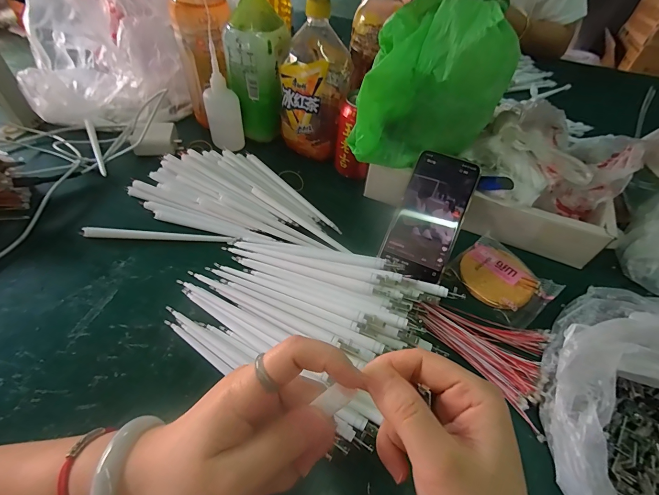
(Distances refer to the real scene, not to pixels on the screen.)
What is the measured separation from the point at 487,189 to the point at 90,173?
0.540 meters

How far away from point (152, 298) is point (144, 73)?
0.385m

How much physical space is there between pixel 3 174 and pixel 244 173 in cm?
29.1

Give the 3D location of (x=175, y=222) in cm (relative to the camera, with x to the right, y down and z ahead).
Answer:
(-19.8, -3.2, 43.3)

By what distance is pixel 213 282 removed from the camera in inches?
14.92

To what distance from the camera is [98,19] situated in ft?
1.739

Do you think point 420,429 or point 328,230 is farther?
point 328,230

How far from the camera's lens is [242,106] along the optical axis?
0.513m

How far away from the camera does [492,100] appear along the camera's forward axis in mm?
375

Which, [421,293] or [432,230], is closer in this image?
[421,293]

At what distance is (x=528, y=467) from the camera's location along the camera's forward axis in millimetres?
293

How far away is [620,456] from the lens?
0.290 m

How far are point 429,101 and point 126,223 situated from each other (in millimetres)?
401

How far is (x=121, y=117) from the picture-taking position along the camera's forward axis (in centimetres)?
56.8

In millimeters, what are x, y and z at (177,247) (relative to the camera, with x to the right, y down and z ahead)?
(-188, 0, 416)

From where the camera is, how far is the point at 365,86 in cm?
36.7

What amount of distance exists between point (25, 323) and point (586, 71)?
4.715 feet

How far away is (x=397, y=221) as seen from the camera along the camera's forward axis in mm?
413

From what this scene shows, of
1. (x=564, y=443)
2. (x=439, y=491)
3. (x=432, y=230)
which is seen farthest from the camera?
(x=432, y=230)

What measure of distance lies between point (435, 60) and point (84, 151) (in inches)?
21.00

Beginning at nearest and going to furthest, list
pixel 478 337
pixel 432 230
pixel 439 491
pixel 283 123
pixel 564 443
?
pixel 439 491 → pixel 564 443 → pixel 478 337 → pixel 432 230 → pixel 283 123

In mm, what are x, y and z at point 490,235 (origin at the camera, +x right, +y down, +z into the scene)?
(217, -16, 458)

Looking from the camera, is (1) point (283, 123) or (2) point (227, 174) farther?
(1) point (283, 123)
